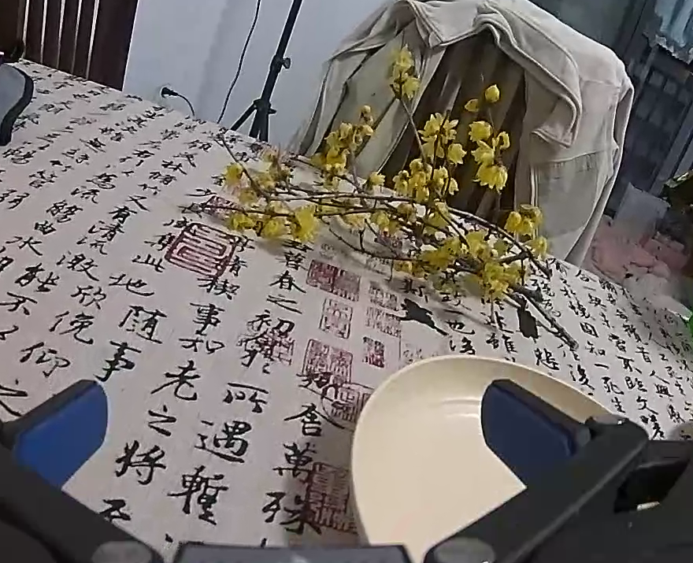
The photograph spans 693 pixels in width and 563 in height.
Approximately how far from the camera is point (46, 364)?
0.238m

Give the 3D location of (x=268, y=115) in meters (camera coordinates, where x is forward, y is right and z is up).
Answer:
(1.728, -0.233, 0.504)

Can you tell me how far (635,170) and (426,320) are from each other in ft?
12.660

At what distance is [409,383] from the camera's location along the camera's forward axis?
288 millimetres

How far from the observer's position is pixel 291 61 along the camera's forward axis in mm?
1649

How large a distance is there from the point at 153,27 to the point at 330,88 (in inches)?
18.71

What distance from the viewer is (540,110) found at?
3.643ft

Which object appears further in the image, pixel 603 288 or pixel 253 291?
pixel 603 288

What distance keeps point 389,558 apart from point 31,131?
1.502 feet

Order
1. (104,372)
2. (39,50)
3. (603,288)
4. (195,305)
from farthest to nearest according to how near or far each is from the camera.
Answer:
(39,50), (603,288), (195,305), (104,372)

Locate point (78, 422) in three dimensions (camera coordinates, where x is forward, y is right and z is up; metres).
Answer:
(0.117, -0.058, -0.032)

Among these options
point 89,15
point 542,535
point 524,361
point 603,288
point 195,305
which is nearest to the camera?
point 542,535

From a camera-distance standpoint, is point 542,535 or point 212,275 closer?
point 542,535

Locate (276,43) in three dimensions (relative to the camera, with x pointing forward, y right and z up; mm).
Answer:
(1627, -199, 699)

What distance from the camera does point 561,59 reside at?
105.7cm

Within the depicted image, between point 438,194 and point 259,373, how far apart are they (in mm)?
202

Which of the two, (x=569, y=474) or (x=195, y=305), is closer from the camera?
(x=569, y=474)

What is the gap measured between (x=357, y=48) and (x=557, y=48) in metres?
0.406

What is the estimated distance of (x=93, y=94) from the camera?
52.3cm

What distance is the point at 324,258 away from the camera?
0.416 m

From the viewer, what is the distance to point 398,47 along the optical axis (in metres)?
1.081

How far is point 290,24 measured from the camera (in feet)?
5.082

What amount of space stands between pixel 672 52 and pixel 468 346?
8.422 feet
